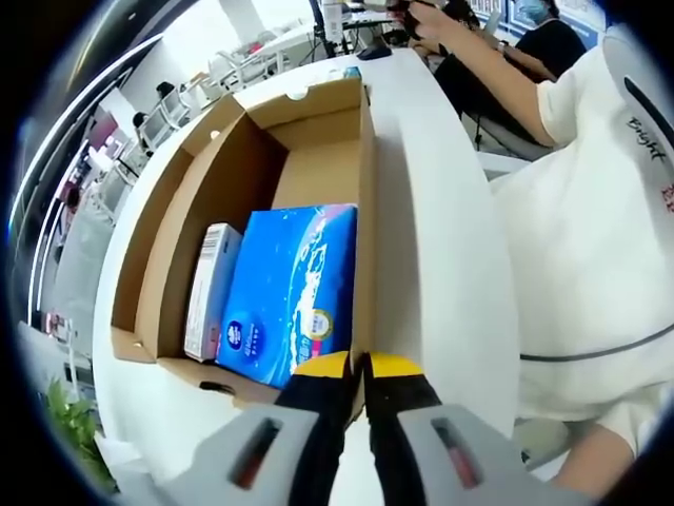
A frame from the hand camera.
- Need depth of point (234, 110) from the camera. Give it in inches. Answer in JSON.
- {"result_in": 8.6}
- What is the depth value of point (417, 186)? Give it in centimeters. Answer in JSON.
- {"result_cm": 22.5}
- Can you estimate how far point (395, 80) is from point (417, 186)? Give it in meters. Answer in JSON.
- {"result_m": 0.298}
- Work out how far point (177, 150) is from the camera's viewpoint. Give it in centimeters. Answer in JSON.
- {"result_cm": 25.4}
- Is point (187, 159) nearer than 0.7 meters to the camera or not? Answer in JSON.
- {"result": true}
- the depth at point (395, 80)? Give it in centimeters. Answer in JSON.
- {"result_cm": 33.6}
